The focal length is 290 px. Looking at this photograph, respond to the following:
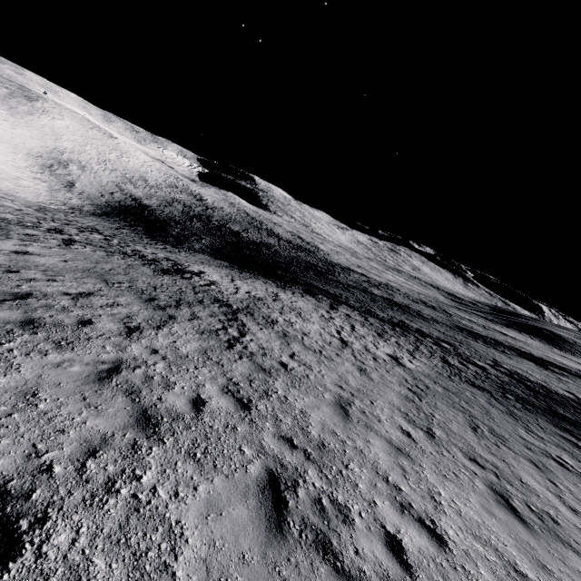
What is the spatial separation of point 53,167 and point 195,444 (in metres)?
85.0

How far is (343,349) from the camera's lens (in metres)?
14.4

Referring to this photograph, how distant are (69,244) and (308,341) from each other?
1533 centimetres

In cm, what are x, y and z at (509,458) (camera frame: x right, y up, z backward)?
(677, -520, -898)

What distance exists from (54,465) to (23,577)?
129 centimetres

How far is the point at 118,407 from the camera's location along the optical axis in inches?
199

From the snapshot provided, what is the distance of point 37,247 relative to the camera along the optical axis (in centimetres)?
1364

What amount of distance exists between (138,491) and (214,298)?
1249 centimetres

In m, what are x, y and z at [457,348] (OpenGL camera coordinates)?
(14.93, -5.14, -25.89)

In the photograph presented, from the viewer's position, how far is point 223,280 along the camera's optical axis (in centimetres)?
2445

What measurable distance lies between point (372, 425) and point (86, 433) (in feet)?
21.4

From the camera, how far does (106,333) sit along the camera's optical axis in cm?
750

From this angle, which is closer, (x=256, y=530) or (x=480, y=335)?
(x=256, y=530)

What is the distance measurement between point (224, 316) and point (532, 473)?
11.8 metres

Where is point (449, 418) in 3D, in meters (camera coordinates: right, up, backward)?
(5.72, -4.61, -10.43)

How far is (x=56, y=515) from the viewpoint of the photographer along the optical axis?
3148mm

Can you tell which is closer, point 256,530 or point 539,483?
point 256,530

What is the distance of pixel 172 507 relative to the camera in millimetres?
3689

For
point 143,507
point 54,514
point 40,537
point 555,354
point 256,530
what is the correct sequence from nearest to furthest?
point 40,537, point 54,514, point 143,507, point 256,530, point 555,354

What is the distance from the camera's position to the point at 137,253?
79.0 ft

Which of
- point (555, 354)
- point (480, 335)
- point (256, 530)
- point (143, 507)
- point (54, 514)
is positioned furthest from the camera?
point (555, 354)

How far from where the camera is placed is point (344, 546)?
4047 mm

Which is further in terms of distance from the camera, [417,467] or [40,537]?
[417,467]
